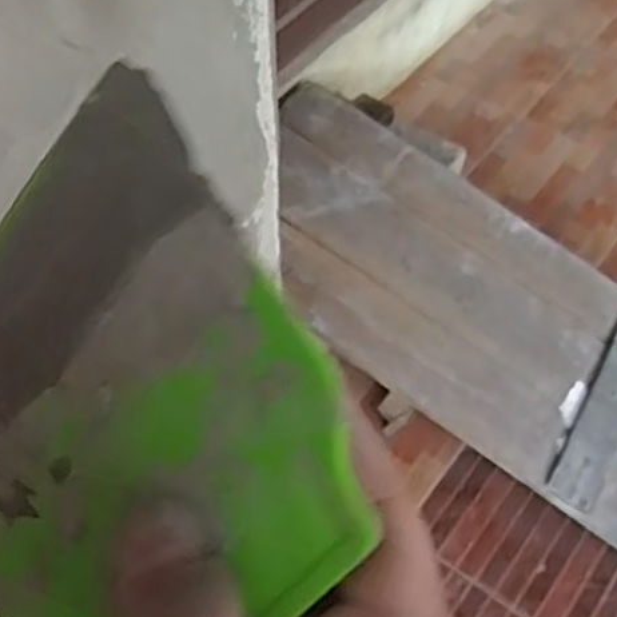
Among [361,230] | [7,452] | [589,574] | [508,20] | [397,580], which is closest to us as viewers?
[397,580]

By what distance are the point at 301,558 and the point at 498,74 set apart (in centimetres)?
229.3

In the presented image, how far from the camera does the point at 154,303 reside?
0.164m

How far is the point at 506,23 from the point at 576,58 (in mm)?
229

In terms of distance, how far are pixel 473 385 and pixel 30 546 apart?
1.379m

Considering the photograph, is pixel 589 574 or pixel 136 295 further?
pixel 589 574

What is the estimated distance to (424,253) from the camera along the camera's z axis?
64.64 inches

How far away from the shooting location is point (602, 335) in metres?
1.648

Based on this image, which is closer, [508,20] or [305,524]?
[305,524]

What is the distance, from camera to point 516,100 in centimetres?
221.2

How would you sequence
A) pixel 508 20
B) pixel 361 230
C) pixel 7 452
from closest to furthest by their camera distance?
pixel 7 452
pixel 361 230
pixel 508 20

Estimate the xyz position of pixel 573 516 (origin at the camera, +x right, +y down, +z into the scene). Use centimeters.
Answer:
(47.3, 37.2, 145.1)

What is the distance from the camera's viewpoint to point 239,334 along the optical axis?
157 millimetres

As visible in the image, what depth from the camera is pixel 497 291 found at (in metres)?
1.664

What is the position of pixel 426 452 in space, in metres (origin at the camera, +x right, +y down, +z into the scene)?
(0.239, 0.293, 1.636)

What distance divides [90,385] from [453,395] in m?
1.383

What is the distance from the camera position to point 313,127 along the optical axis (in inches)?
69.86

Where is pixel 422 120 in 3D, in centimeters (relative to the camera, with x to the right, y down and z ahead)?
(30.1, -49.8, 218.9)

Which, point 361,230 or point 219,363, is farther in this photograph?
point 361,230

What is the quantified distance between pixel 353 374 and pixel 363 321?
0.562 feet

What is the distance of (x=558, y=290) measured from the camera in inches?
66.76

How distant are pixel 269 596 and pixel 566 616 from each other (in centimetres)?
141.9

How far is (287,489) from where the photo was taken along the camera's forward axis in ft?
0.508
